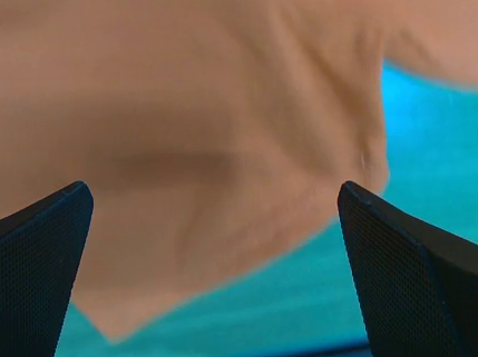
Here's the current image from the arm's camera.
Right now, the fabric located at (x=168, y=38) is 62 millimeters from the gripper tips.
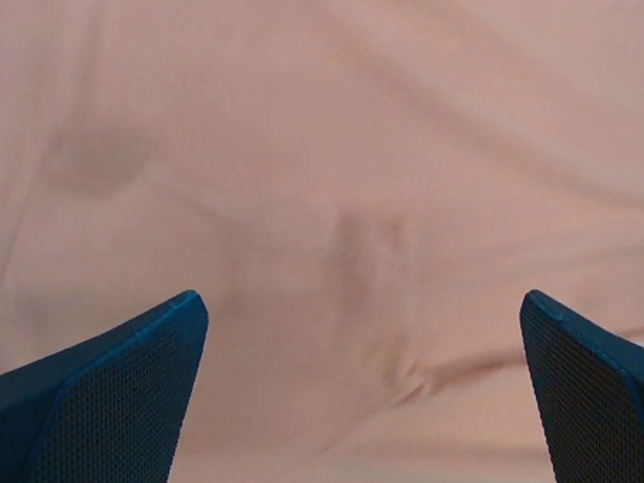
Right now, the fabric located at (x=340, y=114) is 127 millimeters from the gripper tips.
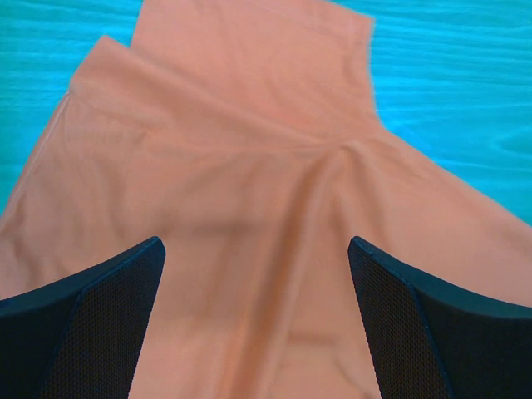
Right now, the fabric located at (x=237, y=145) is 101 millimeters from the gripper tips.
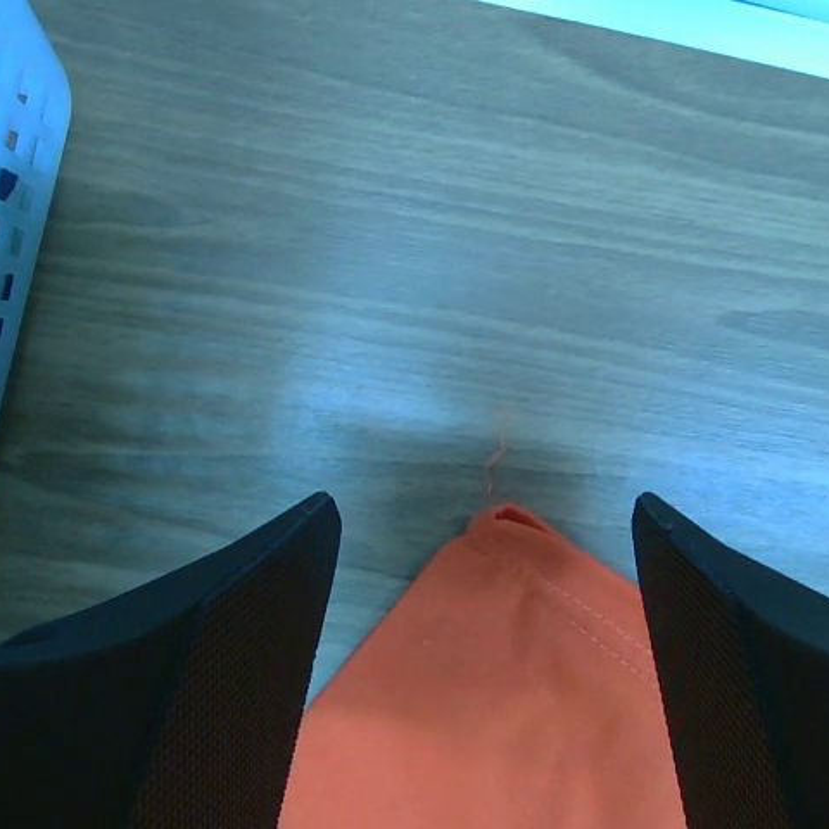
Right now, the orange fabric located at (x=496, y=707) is 71 millimeters from the gripper tips.
